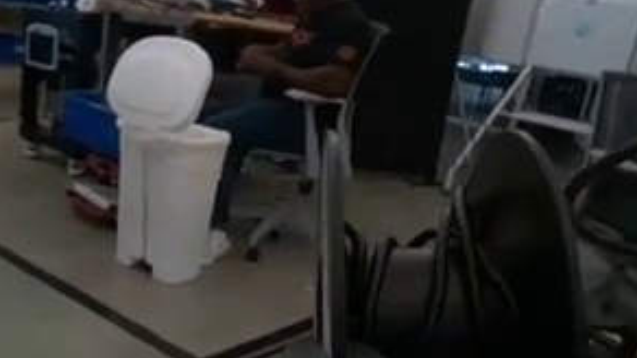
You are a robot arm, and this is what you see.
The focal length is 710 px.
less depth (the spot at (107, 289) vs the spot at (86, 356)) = the spot at (86, 356)
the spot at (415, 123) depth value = 461 cm
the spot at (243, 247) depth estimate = 327 cm
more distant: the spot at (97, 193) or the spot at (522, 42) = the spot at (522, 42)
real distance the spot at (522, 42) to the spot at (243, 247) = 249 cm
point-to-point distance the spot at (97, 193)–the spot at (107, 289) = 87 cm
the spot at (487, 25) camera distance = 489 cm
